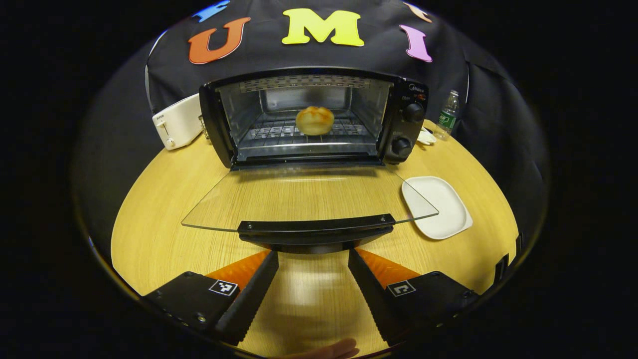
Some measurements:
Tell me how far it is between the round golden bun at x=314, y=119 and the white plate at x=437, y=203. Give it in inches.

approx. 10.4in

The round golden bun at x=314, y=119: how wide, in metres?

approx. 0.066m

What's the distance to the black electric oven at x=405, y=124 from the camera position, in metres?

approx. 0.198m

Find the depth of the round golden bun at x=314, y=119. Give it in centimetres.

approx. 24.6cm

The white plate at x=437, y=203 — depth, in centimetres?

approx. 21.0cm

